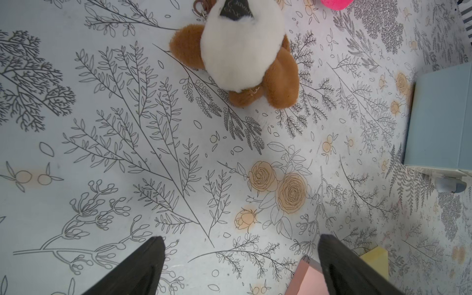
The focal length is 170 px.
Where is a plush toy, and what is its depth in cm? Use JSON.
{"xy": [240, 46], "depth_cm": 10.8}
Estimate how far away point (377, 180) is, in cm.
22.5
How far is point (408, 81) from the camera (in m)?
0.25
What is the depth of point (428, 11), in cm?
27.1
